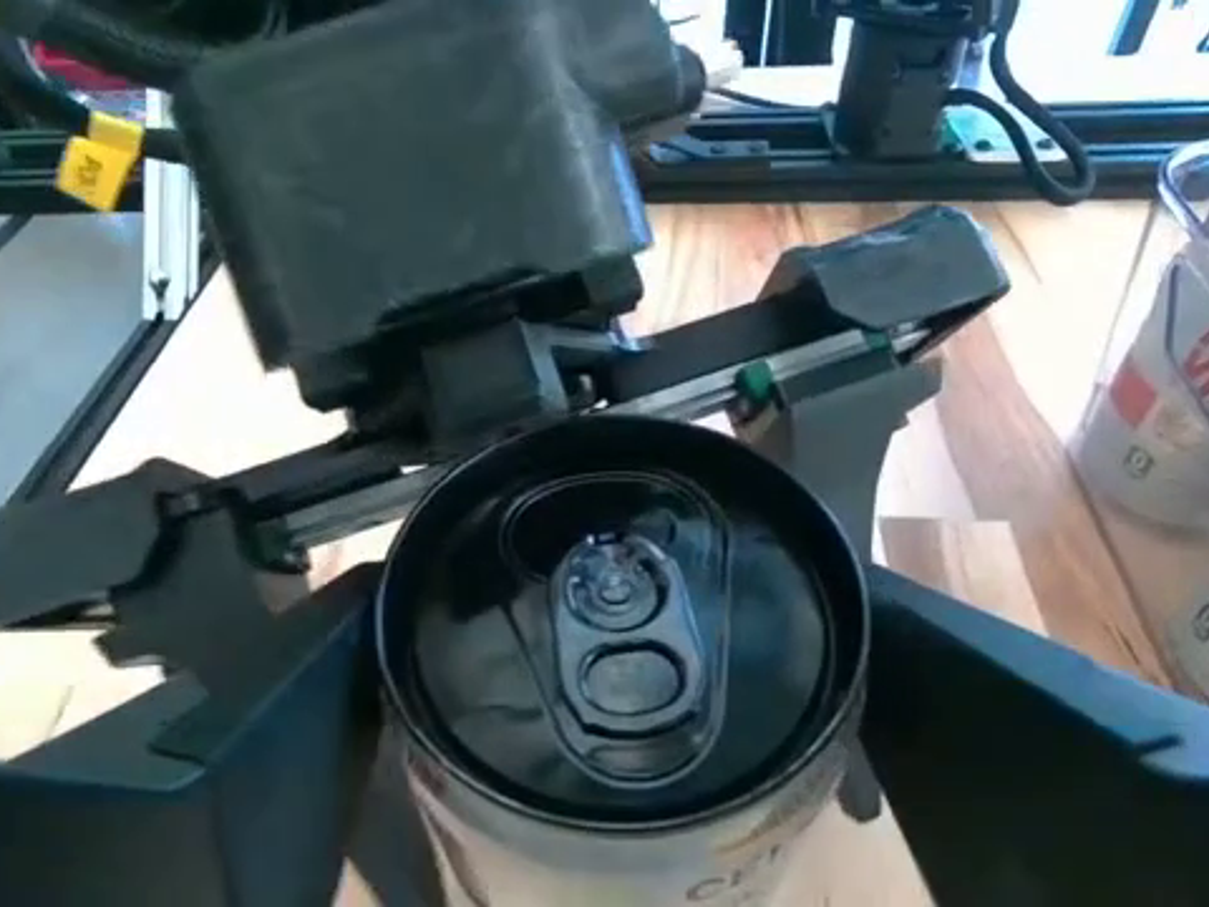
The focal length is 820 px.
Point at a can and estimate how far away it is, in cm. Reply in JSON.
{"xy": [620, 595], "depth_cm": 9.1}
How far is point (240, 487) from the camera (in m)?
0.149
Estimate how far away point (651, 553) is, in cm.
9.4
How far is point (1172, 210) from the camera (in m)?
0.237
